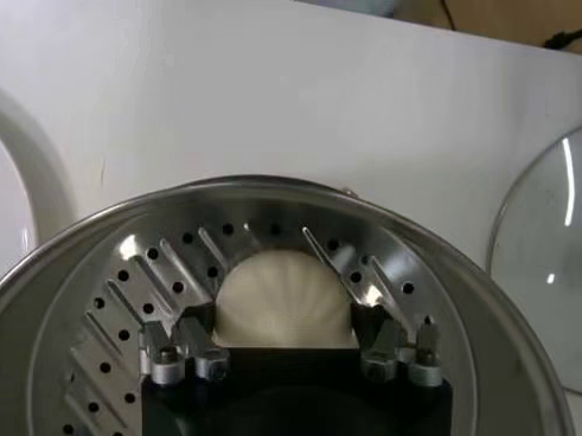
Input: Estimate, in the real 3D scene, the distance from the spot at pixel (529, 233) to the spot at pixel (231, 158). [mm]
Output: 300 millimeters
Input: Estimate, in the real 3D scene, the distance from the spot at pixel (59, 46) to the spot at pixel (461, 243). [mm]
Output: 424 millimeters
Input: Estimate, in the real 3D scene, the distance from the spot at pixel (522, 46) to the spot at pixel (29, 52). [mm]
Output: 456 millimeters
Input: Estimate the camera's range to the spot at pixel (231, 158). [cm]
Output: 36.5 centimeters
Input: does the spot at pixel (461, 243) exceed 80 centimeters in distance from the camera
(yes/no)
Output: no
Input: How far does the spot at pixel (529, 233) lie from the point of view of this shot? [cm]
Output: 39.5 centimeters
